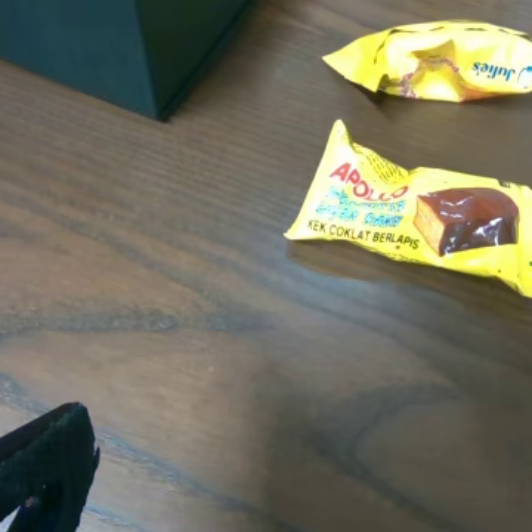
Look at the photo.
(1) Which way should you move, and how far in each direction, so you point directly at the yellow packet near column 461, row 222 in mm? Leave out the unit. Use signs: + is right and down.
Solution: (+58, -6)
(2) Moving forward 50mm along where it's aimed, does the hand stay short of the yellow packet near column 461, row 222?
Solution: yes
